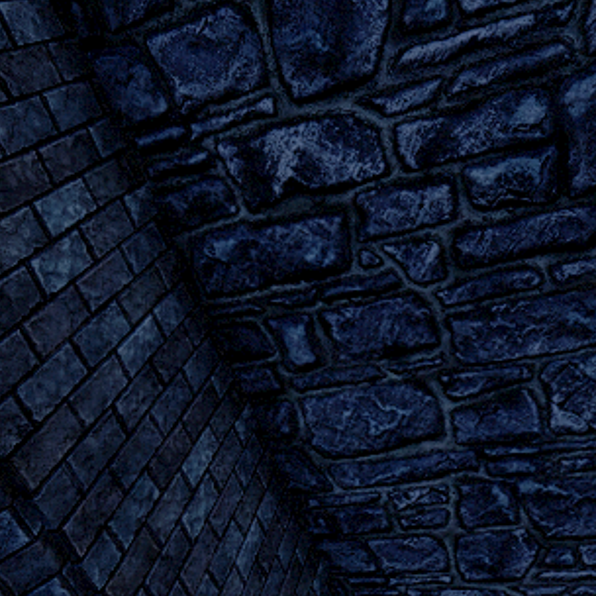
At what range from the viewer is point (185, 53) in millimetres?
3127

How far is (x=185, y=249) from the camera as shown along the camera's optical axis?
368 cm

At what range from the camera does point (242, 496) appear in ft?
12.6

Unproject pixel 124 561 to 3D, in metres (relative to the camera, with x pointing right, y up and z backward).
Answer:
(-0.77, -1.20, -2.87)

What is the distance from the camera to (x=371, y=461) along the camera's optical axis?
4.05 meters

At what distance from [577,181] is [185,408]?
2.32 meters

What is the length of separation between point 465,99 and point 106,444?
225 cm

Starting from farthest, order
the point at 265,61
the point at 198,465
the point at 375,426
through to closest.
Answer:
the point at 375,426
the point at 198,465
the point at 265,61

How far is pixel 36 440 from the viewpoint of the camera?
2573 mm

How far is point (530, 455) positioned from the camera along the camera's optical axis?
367cm

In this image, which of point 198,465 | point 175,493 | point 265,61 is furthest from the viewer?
point 198,465

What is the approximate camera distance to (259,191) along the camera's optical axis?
336 cm

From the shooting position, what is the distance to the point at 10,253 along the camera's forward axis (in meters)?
2.64

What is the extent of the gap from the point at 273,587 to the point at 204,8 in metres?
3.34

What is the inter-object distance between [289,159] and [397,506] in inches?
96.3

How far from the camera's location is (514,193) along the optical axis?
2956mm

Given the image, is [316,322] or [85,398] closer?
[85,398]

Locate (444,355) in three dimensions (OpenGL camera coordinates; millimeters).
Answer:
(846, -337, -3509)

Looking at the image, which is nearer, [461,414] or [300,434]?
[461,414]

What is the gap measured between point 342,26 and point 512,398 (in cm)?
218

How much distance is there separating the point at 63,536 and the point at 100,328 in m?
0.92

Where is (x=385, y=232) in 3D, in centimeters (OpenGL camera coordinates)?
(47, 34, -326)

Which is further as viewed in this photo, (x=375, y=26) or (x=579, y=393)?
(x=579, y=393)
